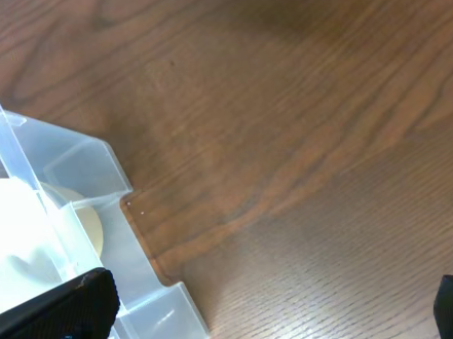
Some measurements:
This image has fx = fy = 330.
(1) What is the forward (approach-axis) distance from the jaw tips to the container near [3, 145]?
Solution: About 12.5 centimeters.
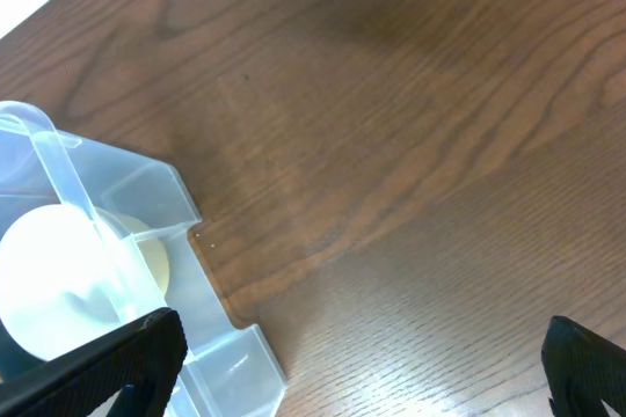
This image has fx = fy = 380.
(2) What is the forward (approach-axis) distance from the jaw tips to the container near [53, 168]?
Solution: About 12.5 centimeters.
